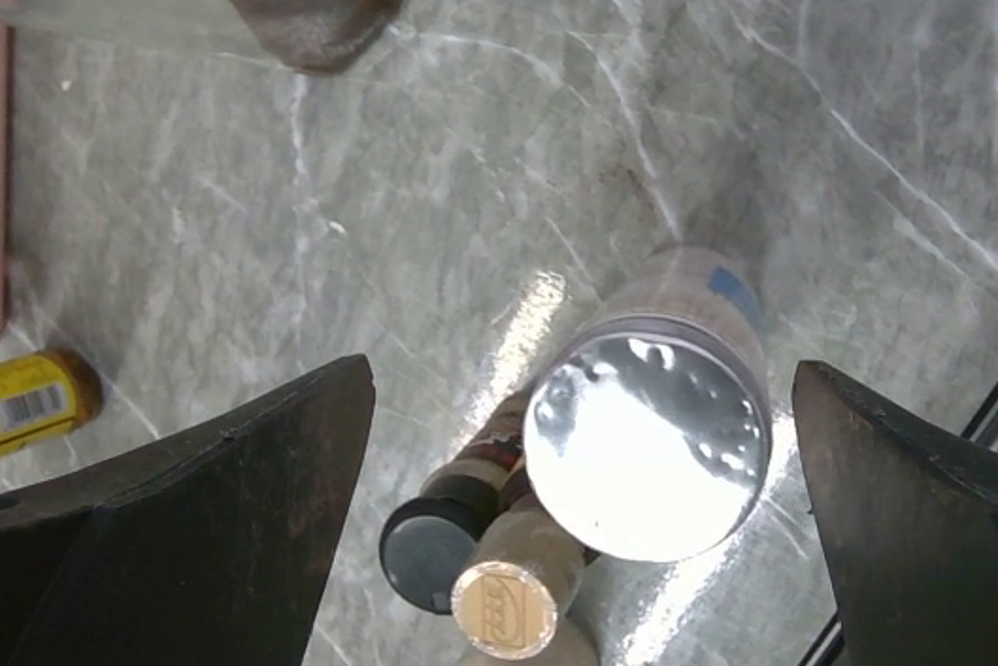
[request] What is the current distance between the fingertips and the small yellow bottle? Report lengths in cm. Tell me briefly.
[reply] approx 32.9 centimetres
